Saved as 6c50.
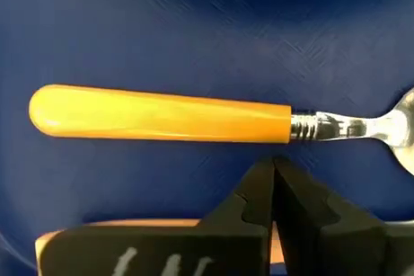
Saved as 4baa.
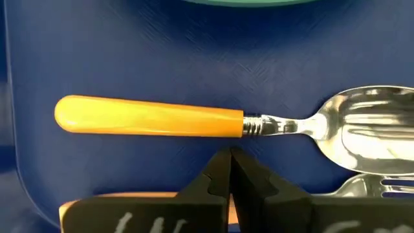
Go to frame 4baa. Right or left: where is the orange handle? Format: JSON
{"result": "left"}
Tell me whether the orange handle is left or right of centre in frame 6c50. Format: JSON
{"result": "left"}
